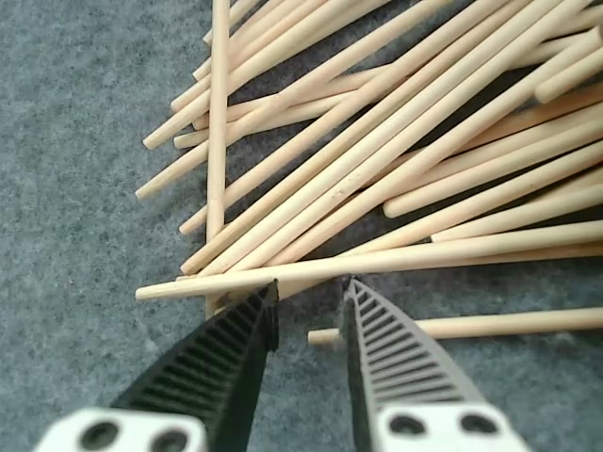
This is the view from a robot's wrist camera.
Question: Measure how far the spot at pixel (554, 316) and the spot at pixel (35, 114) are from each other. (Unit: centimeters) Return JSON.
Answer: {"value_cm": 18.9}

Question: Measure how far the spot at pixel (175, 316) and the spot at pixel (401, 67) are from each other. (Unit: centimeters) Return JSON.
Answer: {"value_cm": 10.9}

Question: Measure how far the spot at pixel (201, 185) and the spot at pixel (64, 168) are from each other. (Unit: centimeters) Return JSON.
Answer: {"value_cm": 5.4}

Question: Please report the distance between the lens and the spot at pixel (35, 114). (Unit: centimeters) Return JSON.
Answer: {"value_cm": 16.4}

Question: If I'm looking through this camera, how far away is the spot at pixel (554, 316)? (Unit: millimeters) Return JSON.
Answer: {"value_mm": 120}

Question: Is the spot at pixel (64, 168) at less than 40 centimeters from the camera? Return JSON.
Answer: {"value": true}

